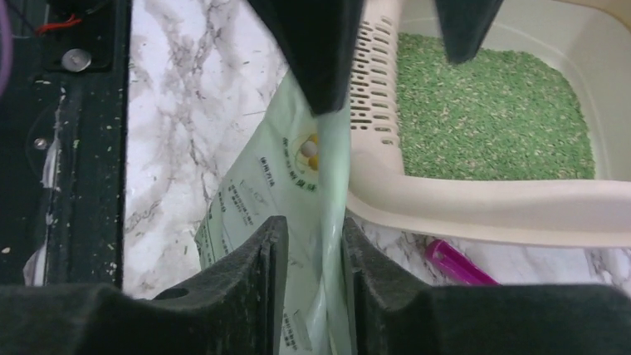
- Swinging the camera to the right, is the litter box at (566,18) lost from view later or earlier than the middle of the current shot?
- Later
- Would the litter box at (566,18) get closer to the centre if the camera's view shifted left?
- No
